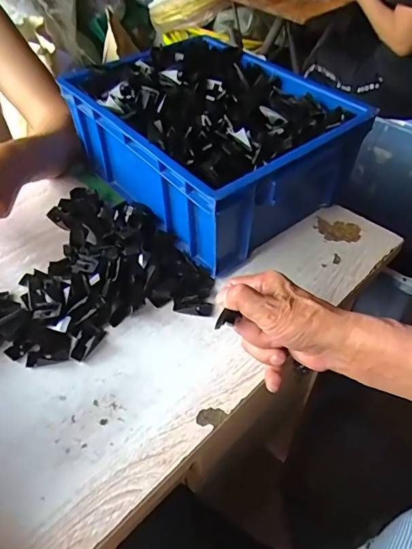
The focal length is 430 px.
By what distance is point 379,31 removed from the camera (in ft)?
3.683

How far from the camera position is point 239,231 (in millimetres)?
490

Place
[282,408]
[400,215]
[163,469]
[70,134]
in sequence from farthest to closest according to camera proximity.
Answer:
[282,408] > [400,215] > [70,134] > [163,469]

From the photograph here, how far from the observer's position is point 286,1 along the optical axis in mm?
1163

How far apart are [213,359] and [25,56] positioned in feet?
1.802

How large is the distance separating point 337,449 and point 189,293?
0.803 m

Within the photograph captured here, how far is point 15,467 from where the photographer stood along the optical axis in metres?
0.365

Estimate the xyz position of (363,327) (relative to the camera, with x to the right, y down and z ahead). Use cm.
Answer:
(13.2, 4.5, 36.0)

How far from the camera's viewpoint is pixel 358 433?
1.051 m

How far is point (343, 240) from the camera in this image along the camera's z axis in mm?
546

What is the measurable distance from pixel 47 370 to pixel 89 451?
0.095 m

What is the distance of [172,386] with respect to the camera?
0.416m

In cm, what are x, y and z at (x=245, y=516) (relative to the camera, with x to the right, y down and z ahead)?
(9.8, 60.8, 107.5)

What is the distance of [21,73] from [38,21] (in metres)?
0.829

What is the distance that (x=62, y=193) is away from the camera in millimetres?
595

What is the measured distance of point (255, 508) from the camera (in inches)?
42.49

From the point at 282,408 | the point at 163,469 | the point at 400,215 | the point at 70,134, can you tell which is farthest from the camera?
the point at 282,408

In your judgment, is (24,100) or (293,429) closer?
(24,100)

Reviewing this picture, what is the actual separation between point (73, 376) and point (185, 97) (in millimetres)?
343

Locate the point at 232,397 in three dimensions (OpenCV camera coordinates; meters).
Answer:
(0.025, 0.116, 0.405)

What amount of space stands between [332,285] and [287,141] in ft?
0.562

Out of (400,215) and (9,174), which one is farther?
(400,215)

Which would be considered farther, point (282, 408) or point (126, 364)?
point (282, 408)
